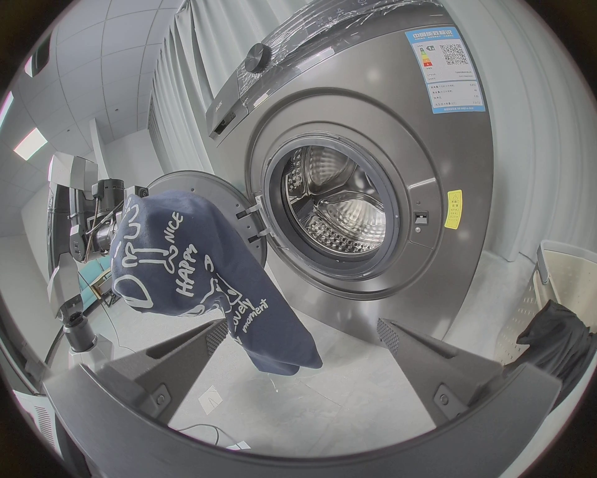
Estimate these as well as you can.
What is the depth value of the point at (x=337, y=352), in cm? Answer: That's 48.1 centimeters.
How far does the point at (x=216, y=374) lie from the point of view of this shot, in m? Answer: Close to 0.492 meters.
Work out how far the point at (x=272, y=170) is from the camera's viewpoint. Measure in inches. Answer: I'd estimate 13.5 inches.
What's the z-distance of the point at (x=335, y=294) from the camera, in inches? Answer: Its depth is about 17.2 inches.
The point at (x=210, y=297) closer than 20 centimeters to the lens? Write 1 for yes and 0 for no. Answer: 1
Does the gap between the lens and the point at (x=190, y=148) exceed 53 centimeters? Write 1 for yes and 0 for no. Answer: 1
